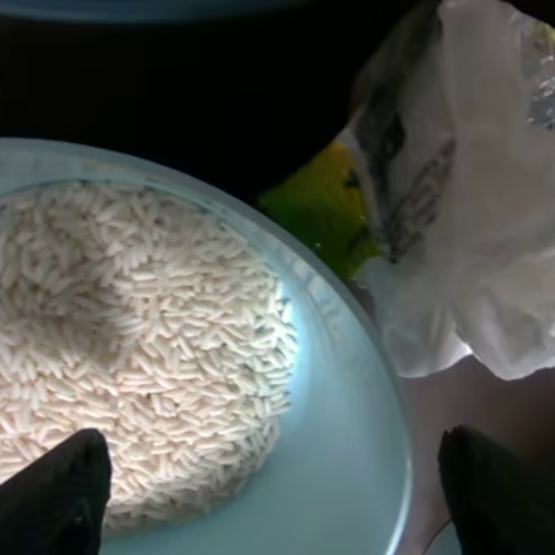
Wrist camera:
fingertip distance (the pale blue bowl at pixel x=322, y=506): 2.4 centimetres.
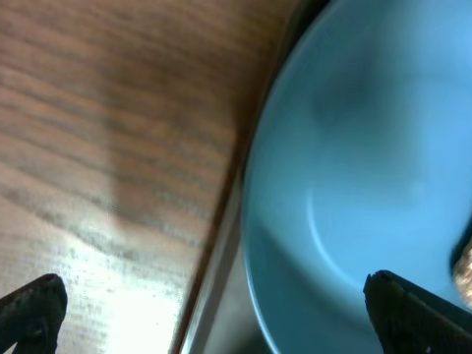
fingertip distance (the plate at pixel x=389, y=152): 11.4 centimetres.
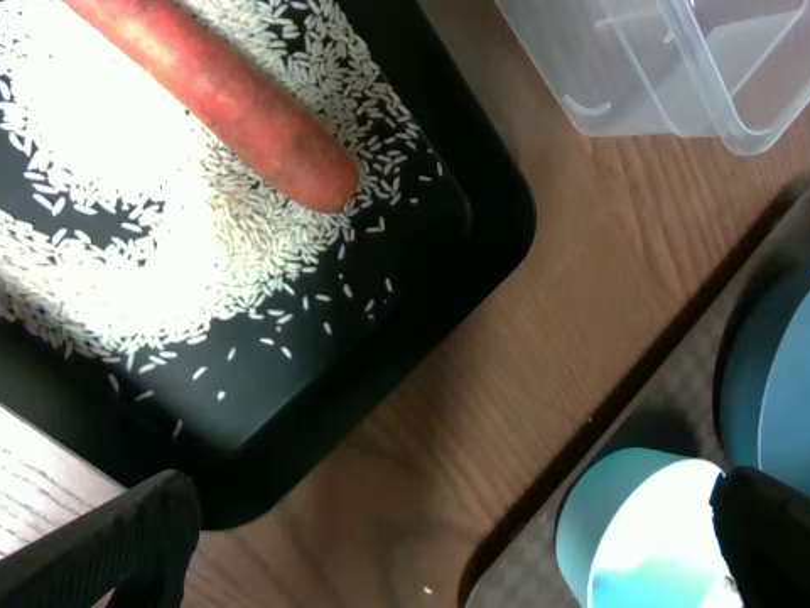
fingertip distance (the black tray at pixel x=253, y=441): 16.6 centimetres.
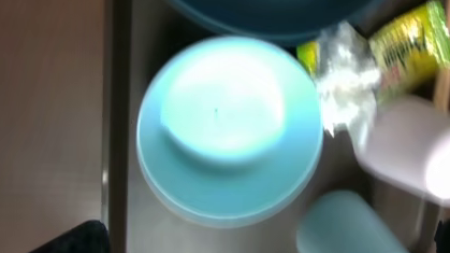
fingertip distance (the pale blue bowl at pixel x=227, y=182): 16.2 centimetres.
